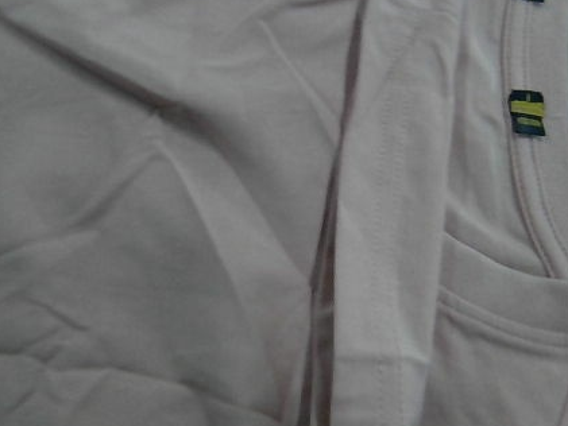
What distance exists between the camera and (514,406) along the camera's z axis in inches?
7.20

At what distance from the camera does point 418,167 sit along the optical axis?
0.669 feet

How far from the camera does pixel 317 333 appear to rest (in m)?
0.19

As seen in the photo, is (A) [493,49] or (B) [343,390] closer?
(B) [343,390]

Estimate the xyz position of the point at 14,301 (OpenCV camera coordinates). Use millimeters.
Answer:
(-79, 26, 187)

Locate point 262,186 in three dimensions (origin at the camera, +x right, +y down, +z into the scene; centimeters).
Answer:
(-0.7, -0.9, 20.1)

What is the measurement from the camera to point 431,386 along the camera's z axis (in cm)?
18.5

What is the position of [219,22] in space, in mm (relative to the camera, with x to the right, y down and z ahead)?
(-23, -68, 219)

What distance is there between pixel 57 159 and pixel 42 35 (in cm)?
4.7

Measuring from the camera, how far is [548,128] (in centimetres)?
21.1

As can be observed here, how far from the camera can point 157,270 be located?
192 mm

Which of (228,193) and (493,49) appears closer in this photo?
(228,193)

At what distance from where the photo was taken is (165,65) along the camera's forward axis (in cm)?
21.2

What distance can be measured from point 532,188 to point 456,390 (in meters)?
0.07

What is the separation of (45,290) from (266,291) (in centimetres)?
6.6

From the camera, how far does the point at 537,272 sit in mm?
196

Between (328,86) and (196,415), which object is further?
(328,86)

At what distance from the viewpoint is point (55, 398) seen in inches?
7.06

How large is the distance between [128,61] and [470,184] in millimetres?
122

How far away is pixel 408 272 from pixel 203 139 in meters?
0.08

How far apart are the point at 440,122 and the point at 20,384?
15.4cm
